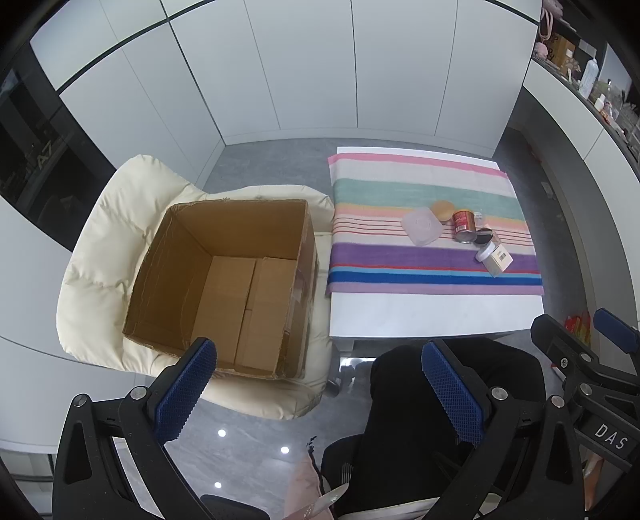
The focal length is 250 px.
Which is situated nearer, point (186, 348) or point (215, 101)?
point (186, 348)

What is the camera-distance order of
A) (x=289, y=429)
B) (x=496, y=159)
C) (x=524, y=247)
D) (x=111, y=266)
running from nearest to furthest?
1. (x=111, y=266)
2. (x=524, y=247)
3. (x=289, y=429)
4. (x=496, y=159)

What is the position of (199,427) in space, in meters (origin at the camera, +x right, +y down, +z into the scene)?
(-0.507, 0.668, 0.803)

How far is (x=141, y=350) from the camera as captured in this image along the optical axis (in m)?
0.406

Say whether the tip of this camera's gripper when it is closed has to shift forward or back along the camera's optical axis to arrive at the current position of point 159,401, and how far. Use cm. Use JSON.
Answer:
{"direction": "back", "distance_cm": 6.9}

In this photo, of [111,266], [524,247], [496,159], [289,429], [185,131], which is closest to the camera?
[111,266]

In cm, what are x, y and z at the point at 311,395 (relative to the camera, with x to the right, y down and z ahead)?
(-1.5, 25.1, 45.0)

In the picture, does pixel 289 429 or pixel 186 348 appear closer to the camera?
pixel 186 348

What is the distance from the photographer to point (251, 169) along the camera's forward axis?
4.352ft

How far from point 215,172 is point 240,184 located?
26.2 cm

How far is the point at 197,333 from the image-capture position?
53.3cm

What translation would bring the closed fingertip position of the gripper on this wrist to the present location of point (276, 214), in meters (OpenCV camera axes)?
(-0.075, -0.134, 0.292)

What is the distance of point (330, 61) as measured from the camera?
0.873 meters

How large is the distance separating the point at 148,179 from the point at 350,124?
1.174 metres

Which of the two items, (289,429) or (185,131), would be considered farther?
(185,131)

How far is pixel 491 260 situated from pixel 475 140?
1.172m

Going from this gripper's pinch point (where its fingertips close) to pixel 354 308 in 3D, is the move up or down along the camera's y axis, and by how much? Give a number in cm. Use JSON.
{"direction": "down", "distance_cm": 4.0}

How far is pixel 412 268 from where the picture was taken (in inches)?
19.86

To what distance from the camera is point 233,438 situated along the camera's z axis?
2.556 ft

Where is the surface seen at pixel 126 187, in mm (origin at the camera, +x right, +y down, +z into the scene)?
(-455, -199, 425)

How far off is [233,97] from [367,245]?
126.5 cm

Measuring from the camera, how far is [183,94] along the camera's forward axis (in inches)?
36.44

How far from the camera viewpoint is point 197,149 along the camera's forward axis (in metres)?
1.184

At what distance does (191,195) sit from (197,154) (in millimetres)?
903

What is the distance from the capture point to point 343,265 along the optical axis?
1.711 feet

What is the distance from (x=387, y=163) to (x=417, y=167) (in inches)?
3.49

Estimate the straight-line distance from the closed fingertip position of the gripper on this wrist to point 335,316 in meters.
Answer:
0.360
